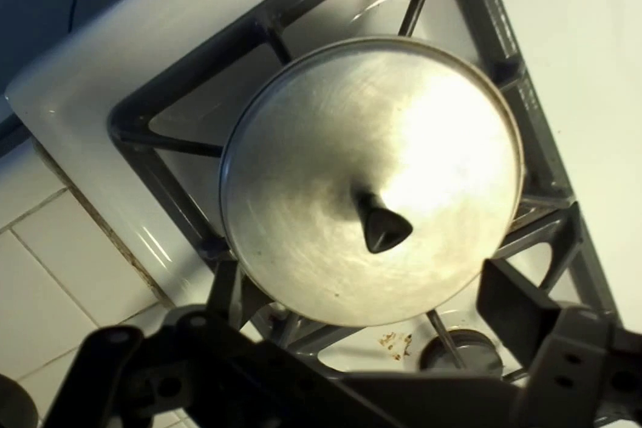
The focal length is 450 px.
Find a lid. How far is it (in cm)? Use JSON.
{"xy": [371, 175], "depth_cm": 22.2}
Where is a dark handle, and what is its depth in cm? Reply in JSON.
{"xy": [387, 228], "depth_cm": 20.0}
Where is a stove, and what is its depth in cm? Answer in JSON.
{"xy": [128, 102], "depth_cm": 30.5}
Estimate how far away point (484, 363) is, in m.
0.394
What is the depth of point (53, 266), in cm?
35.0
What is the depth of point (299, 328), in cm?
37.2
